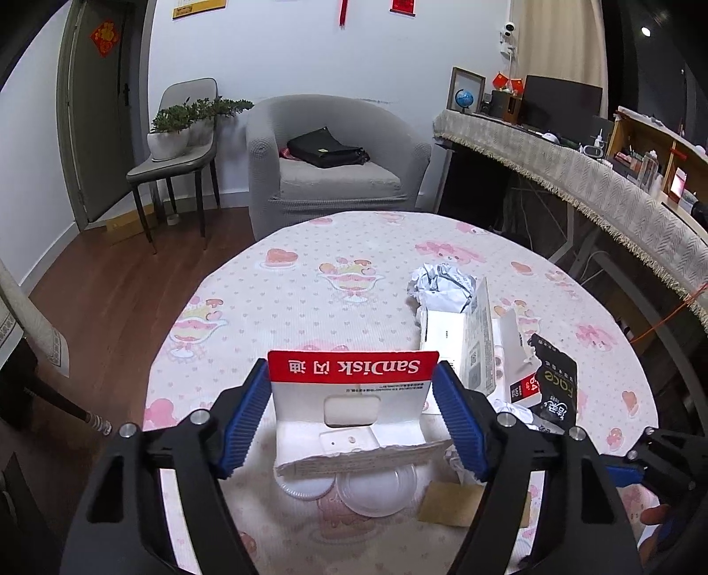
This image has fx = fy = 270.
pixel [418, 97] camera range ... 124.7 centimeters.
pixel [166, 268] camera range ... 102.2 centimeters.
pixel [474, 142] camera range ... 110.2 centimeters.
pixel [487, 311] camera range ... 14.9 centimeters.
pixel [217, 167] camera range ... 132.6 centimeters.
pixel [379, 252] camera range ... 27.7 centimeters.
